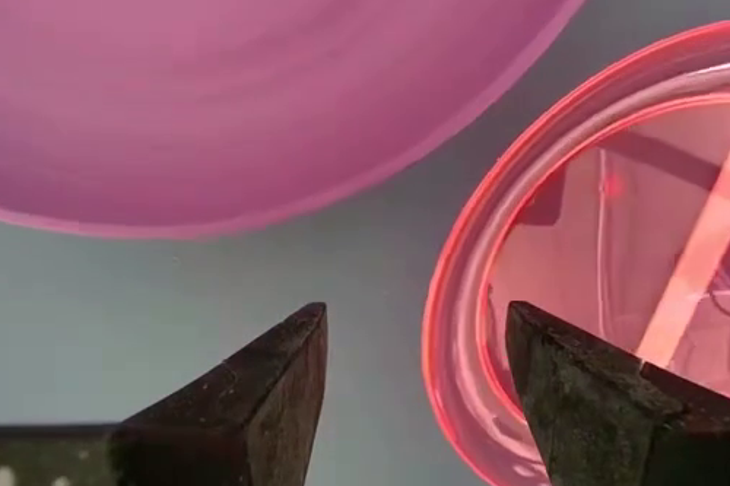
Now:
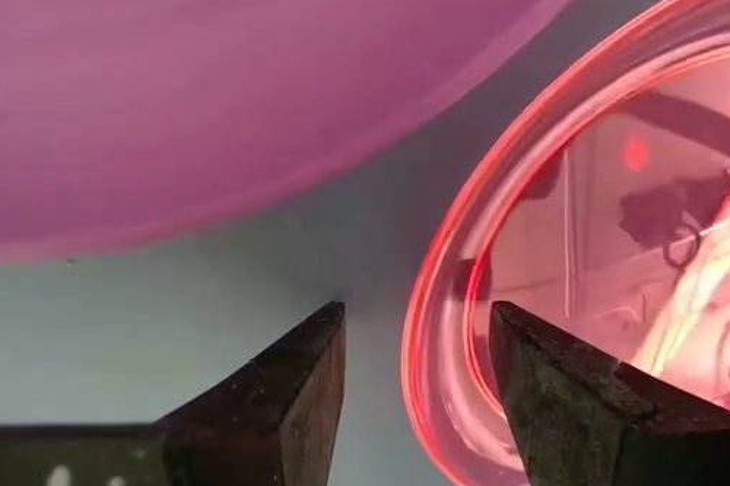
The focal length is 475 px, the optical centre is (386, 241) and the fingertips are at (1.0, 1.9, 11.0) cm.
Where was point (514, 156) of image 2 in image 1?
[513, 175]
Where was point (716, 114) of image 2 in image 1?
[686, 155]
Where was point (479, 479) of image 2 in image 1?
[505, 478]
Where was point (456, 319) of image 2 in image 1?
[472, 323]
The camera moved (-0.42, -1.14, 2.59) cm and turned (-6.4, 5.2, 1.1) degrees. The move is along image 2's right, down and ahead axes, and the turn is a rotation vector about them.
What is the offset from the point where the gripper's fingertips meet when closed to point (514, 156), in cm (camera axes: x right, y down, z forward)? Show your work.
In image 1: (513, 175)
Lens distortion: small
With the camera's turn undone = (513, 175) rotated by (6.4, -5.2, -1.1) degrees = (468, 120)
Shift in x = 468 - 514 = -46 px
Pixels from centre = 468 - 386 = 82 px
Depth = (focal length · move right - pixels from centre · move ahead) / shift = (475 · (-0.42) - 82 · 2.59) / (-46) = (-199.5 - 212.38) / (-46) = -411.88 / (-46) = 9.0 cm
Right of the camera = (x - centre x) · depth / focal length = (514 - 386) · 9.0 / 475 = 2.4 cm
Down from the camera = (y - centre y) · depth / focal length = (156 - 241) · 9.0 / 475 = -1.6 cm
From the fingertips = (right, down, depth) - fingertips = (2.4, -1.6, 9.0) - (1.0, 1.9, 11.0) = (1.4, -3.5, -2.0) cm
Between the fingers? no
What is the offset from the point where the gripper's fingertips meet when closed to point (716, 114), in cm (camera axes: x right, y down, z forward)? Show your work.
In image 1: (686, 155)
Lens distortion: small
With the camera's turn undone = (686, 155) rotated by (6.4, -5.2, -1.1) degrees = (634, 99)
Shift in x = 634 - 716 = -82 px
Pixels from centre = 634 - 386 = 248 px
Depth = (focal length · move right - pixels from centre · move ahead) / shift = (475 · (-0.42) - 248 · 2.59) / (-82) = (-199.5 - 642.32) / (-82) = -841.82 / (-82) = 10.3 cm
Right of the camera ≈ 7.3 cm
Down from the camera ≈ -2.8 cm
From the fingertips = (right, down, depth) - fingertips = (7.3, -2.8, 10.3) - (1.0, 1.9, 11.0) = (6.3, -4.7, -0.7) cm
Between the fingers? no
